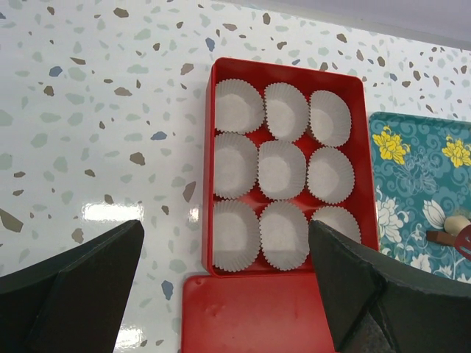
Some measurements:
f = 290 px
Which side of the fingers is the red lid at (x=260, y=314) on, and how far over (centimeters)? 3.3 cm to the right
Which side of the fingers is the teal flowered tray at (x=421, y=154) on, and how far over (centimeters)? 29.6 cm to the right
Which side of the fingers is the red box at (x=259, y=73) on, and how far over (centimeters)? 3.5 cm to the right
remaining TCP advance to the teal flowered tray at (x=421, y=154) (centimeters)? approx. 24.5 cm
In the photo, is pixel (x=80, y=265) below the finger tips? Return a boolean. true
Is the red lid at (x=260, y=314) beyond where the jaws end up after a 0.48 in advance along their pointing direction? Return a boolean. true
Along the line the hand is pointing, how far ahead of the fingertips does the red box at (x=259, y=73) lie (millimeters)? approx. 264 mm
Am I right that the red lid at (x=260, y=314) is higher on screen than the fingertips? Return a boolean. false
